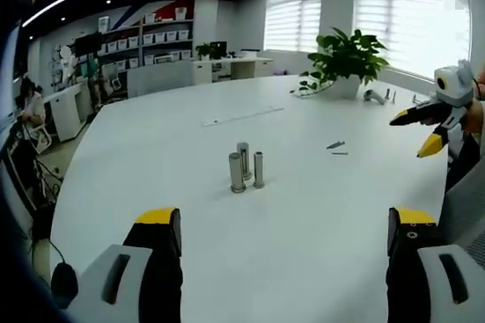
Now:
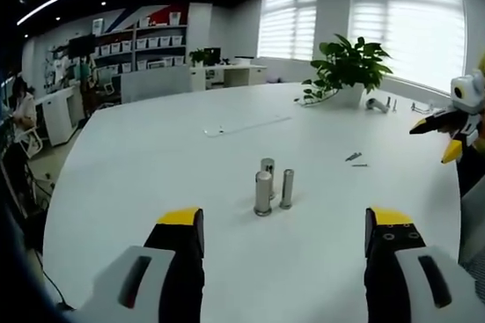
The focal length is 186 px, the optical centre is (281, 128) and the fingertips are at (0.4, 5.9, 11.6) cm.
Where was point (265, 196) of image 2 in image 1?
[238, 175]
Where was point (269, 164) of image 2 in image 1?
[243, 147]
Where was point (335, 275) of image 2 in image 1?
[292, 247]
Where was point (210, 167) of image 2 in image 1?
[201, 153]
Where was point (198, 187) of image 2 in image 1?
[191, 173]
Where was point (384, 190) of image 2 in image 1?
[359, 177]
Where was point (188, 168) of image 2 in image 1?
[182, 154]
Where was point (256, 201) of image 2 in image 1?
[231, 180]
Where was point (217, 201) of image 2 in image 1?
[202, 181]
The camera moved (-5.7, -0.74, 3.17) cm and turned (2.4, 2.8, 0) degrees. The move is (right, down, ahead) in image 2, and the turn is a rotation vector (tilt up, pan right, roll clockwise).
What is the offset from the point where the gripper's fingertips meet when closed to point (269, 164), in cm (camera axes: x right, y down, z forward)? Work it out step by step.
Same point in image 1: (243, 147)
Lens distortion: small
Corrected for the turn = (243, 147) rotated by (-2.4, -2.8, 0) degrees = (233, 155)
Shift in x = 233 - 269 = -36 px
Pixels from centre = 233 - 281 = -48 px
Depth = (focal length * move right - pixels from centre * move ahead) / shift = (186 * (-5.7) - (-48) * 3.17) / (-36) = (-1060.2 - (-152.16)) / (-36) = -908.04 / (-36) = 25.2 cm
Right of the camera = (x - centre x) * depth / focal length = (269 - 281) * 25.2 / 186 = -1.6 cm
Down from the camera = (y - centre y) * depth / focal length = (164 - 128) * 25.2 / 186 = 4.9 cm
Offset = (right, down, depth) - fingertips = (-1.6, 4.9, 25.2) - (0.4, 5.9, 11.6) = (-2.0, -1.0, 13.6) cm
Between the fingers? no
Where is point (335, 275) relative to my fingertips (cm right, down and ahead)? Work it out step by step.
Same point in image 1: (292, 247)
Lens distortion: too large to triangulate
Depth ≈ 15.1 cm
Right of the camera ≈ 5.9 cm
Down from the camera ≈ 16.1 cm
Offset = (right, down, depth) - fingertips = (5.9, 16.1, 15.1) - (0.4, 5.9, 11.6) = (5.5, 10.2, 3.5) cm
Between the fingers? no
